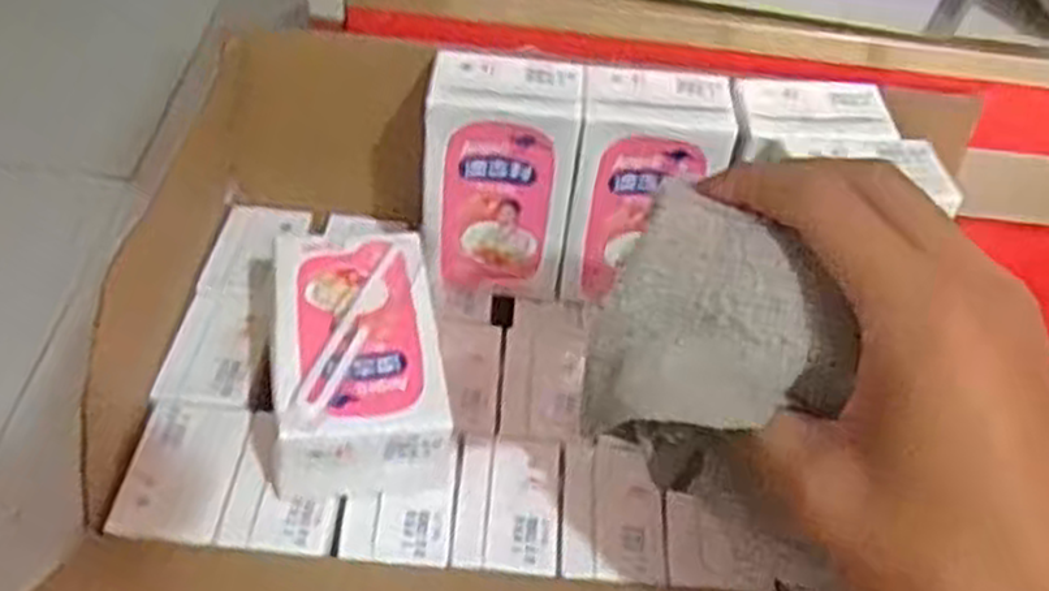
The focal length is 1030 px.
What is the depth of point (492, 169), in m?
0.446
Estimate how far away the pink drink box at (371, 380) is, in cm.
42.4
